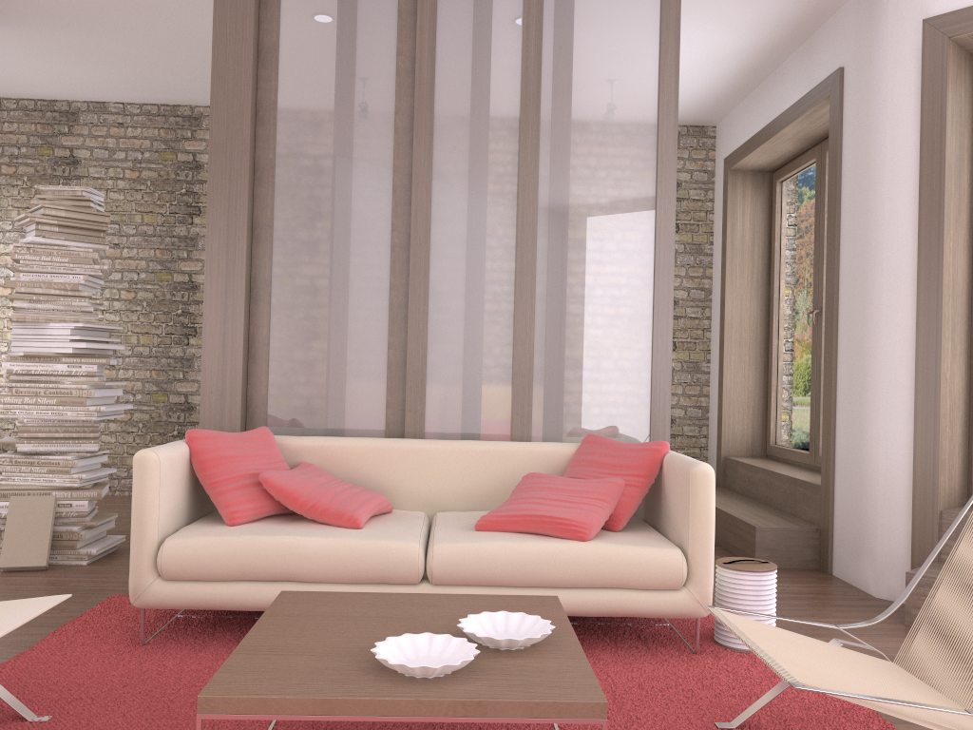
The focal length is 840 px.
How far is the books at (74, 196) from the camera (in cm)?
483.2
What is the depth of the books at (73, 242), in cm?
481.5
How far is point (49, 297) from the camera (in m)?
4.776
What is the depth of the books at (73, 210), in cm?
481.2
